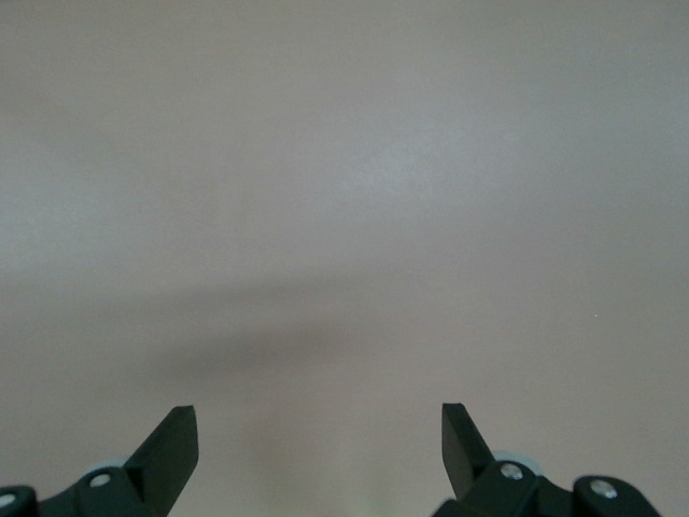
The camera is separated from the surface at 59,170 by 63.0 cm.
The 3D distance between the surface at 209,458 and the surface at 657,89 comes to 89.9 cm.
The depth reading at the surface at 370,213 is 63.5 cm.
